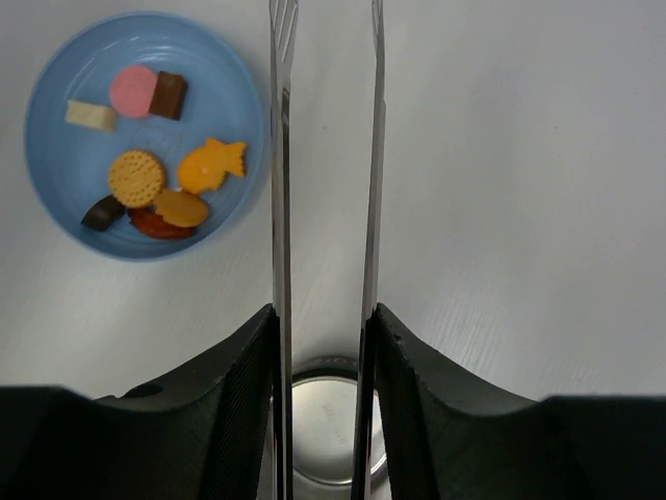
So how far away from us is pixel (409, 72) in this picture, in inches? about 13.1 in
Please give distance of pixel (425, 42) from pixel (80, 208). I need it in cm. about 32.1 cm
